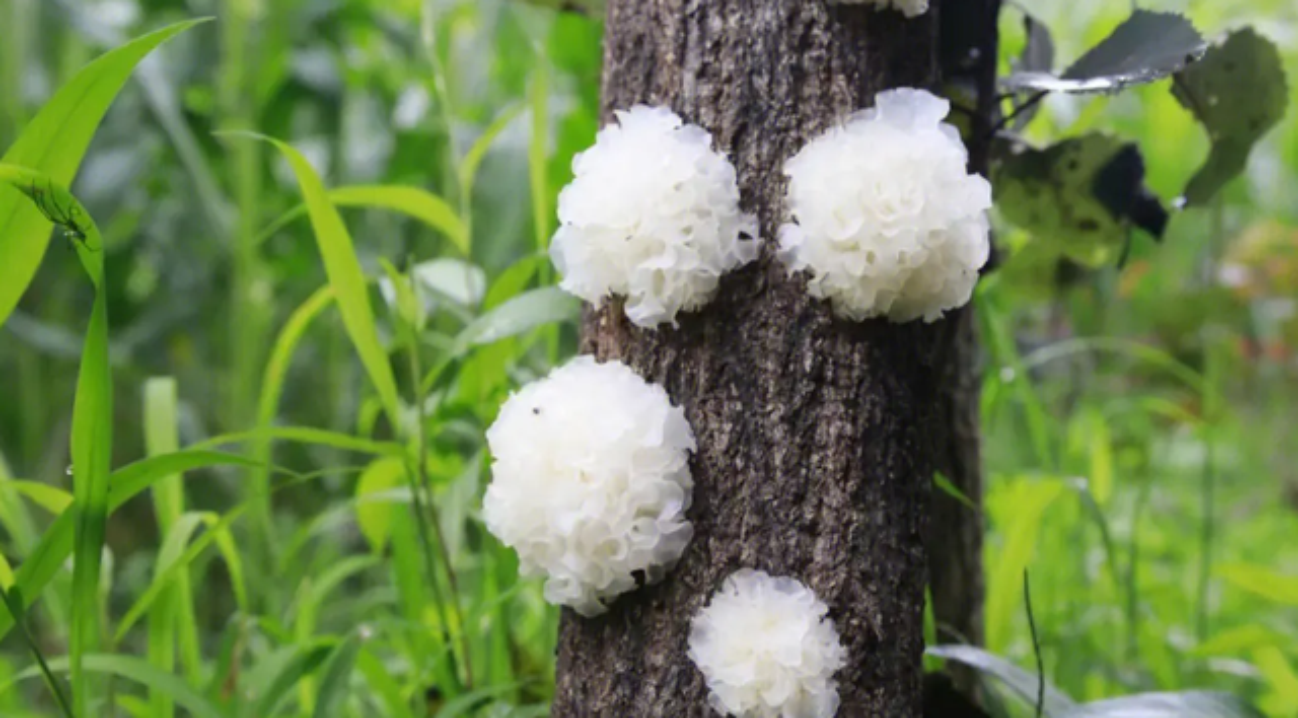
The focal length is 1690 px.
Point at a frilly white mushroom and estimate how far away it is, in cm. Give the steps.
Location: (591, 481)
Edges: (589, 357), (593, 613)
Span in the image = sqrt((593 - 589)^2 + (613 - 357)^2) = 256 px
Actual span: about 8.4 cm
Distance from the camera = focal length * actual span / span in the image = 1690 * 8.4 / 256 = 55.5 cm
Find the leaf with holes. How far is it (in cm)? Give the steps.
Location: (1122, 57)
Edges: (1004, 88), (1197, 33)
Span in the image = sqrt((1197 - 1004)^2 + (88 - 33)^2) = 201 px
Actual span: about 7.1 cm
Distance from the camera = focal length * actual span / span in the image = 1690 * 7.1 / 201 = 59.7 cm
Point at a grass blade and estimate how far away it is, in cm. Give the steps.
Location: (343, 276)
Edges: (278, 140), (400, 424)
Span in the image = sqrt((400 - 278)^2 + (424 - 140)^2) = 309 px
Actual span: about 11.7 cm
Distance from the camera = focal length * actual span / span in the image = 1690 * 11.7 / 309 = 64.0 cm
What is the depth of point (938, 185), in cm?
54.2
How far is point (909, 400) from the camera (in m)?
0.570
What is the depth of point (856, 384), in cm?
56.0
